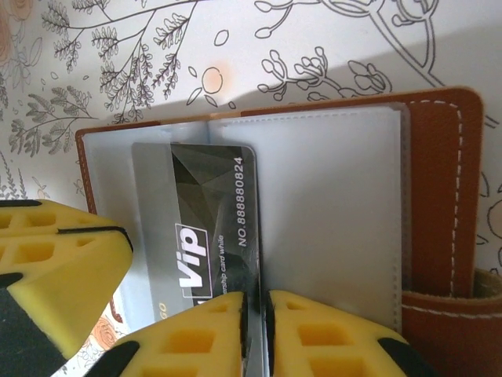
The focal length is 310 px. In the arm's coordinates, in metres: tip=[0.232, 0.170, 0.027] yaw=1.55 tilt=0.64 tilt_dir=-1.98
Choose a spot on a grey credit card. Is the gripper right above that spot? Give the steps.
Grey credit card: at (198, 199)
Going straight down, the gripper lands at: (257, 305)
Error right in the picture ≈ -0.021 m
Error up in the picture ≈ 0.031 m
Picture right, in the arm's axes = (cos(yaw), sin(yaw)) = (cos(1.55), sin(1.55)) = (0.021, 1.000)
Picture up, in the arm's axes = (-sin(yaw), cos(yaw)) = (-1.000, 0.021)
Move = error right × picture right + error up × picture up = -0.021 × (0.021, 1.000) + 0.031 × (-1.000, 0.021) = (-0.031, -0.020) m
Target = tip + move = (0.232, 0.170) + (-0.031, -0.020) = (0.201, 0.150) m
Distance to move = √((-0.031)² + (-0.020)²) = 0.037 m
Lined up (within 0.02 m)? 0.037 ≥ 0.02, so no
